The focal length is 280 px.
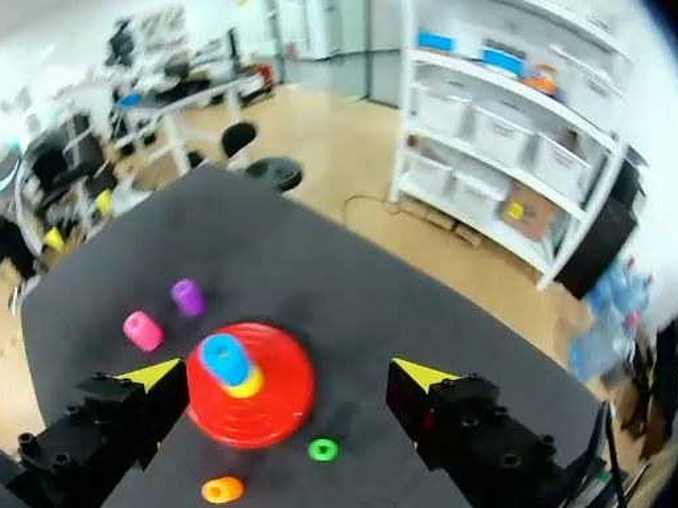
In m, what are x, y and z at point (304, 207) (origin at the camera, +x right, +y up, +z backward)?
(-0.069, 0.096, -0.562)

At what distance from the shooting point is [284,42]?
3144mm

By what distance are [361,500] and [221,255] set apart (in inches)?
17.55

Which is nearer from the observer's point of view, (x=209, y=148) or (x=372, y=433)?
(x=372, y=433)

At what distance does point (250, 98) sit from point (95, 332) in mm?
3529

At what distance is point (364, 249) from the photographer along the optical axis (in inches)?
19.36

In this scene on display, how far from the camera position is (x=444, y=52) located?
989mm

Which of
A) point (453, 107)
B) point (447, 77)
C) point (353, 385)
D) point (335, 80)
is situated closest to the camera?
point (353, 385)

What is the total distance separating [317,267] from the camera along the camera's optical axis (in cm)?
46.1

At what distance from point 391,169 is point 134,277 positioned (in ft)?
6.269

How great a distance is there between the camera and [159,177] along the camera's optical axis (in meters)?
2.083

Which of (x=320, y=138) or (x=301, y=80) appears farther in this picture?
(x=301, y=80)

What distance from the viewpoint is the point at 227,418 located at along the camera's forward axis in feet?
0.887

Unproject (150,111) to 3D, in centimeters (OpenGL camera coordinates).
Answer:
(-104.1, 84.8, -118.2)

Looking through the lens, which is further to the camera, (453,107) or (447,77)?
(447,77)

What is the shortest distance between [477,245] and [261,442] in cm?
157.6

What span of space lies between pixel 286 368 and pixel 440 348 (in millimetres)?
220

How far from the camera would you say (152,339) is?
326mm

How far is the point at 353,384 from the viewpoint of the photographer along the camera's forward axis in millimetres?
335

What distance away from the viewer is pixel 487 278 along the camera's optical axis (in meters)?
1.404

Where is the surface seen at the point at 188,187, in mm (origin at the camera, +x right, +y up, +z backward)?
(-369, 172, -611)

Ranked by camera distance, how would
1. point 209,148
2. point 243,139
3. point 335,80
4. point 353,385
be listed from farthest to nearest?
point 335,80 → point 209,148 → point 243,139 → point 353,385

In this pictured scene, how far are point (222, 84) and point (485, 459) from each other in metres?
1.838
